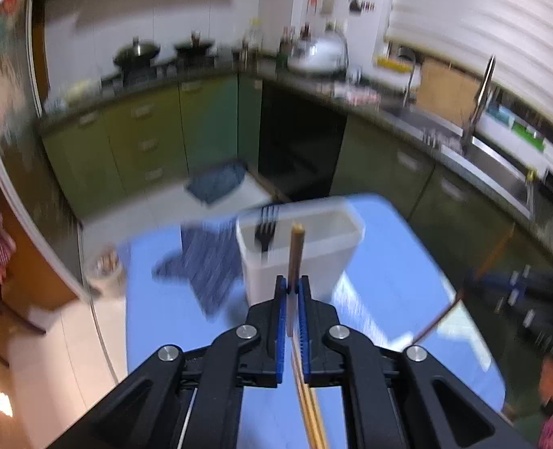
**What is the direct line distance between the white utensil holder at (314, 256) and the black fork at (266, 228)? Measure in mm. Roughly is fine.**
66

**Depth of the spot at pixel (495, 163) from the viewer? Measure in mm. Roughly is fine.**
723

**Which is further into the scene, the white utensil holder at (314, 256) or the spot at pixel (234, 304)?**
spot at pixel (234, 304)

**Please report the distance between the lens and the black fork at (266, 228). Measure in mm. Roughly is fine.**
295

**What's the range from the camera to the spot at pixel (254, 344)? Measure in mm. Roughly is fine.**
76

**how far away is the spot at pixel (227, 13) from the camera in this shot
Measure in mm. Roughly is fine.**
1420

